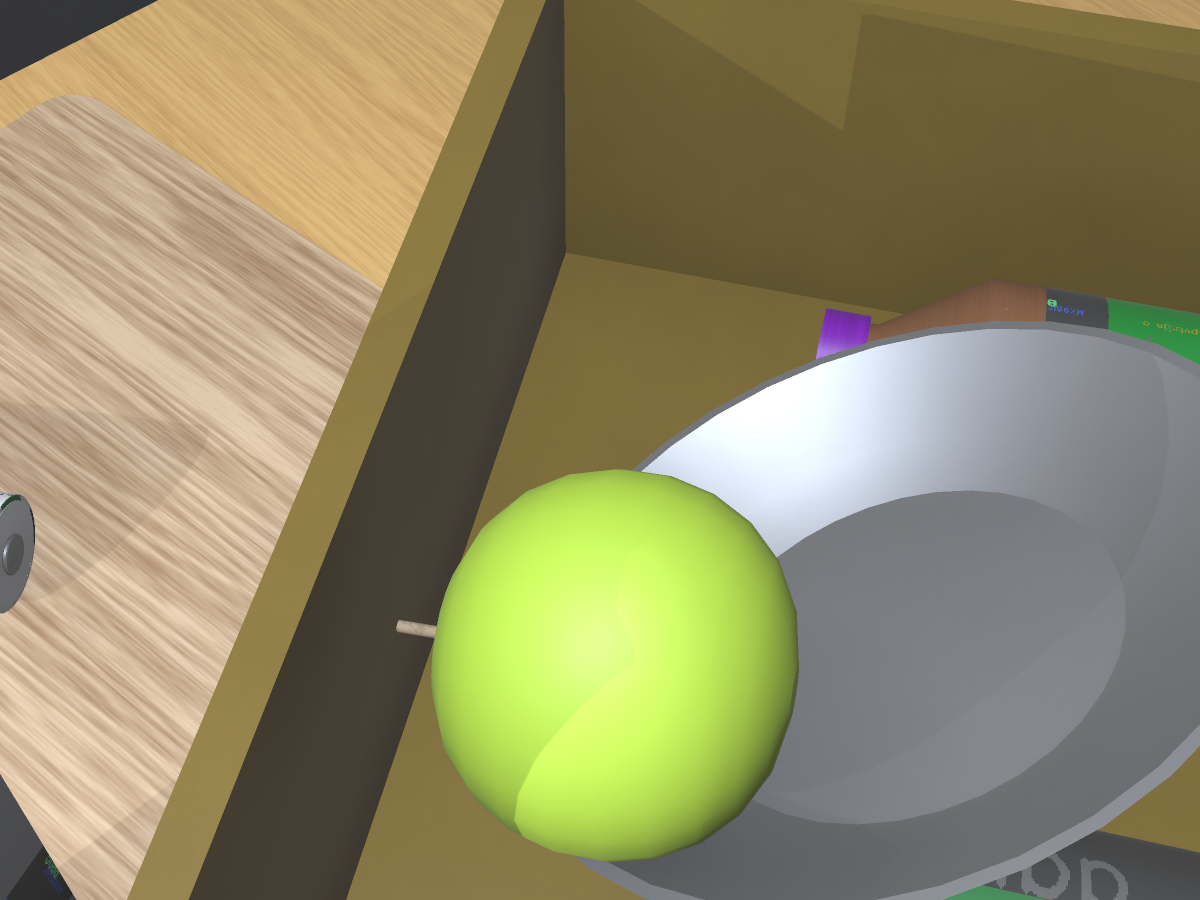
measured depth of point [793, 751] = 363 mm
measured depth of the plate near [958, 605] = 375 mm
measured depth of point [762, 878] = 323 mm
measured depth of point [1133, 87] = 455 mm
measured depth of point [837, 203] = 512 mm
